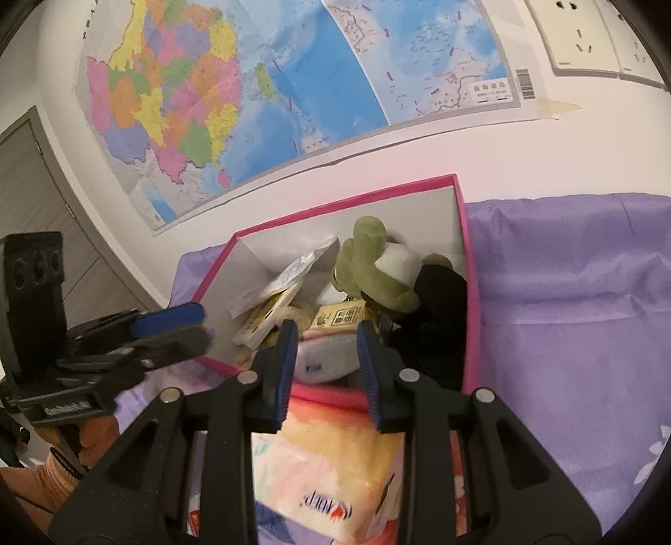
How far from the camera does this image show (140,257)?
99.1cm

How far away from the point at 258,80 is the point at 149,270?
1.173 meters

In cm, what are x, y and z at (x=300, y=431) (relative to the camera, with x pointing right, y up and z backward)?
(-1.7, -10.7, -14.2)

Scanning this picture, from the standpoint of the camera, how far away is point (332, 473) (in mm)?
112

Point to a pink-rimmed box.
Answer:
[469,294]

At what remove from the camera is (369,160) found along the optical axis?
0.256m

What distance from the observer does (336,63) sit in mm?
185

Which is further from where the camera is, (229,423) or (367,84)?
(367,84)

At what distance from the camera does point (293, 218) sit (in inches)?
11.21

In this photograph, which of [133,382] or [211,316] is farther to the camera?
[211,316]

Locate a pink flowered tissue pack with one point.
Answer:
[325,361]

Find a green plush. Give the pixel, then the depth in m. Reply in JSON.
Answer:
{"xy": [373, 268], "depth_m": 0.192}

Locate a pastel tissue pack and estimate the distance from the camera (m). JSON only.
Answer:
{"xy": [336, 474], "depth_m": 0.111}

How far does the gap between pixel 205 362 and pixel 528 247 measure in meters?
0.309

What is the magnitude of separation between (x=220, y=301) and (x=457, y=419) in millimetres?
289

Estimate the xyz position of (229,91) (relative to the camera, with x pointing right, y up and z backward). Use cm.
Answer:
(-11.8, 21.3, -24.6)

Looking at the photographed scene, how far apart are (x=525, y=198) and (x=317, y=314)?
24.5 centimetres

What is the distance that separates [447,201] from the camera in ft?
0.665

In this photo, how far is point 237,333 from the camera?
0.306m

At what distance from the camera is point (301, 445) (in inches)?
5.26

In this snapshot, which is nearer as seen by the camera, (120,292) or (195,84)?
(195,84)
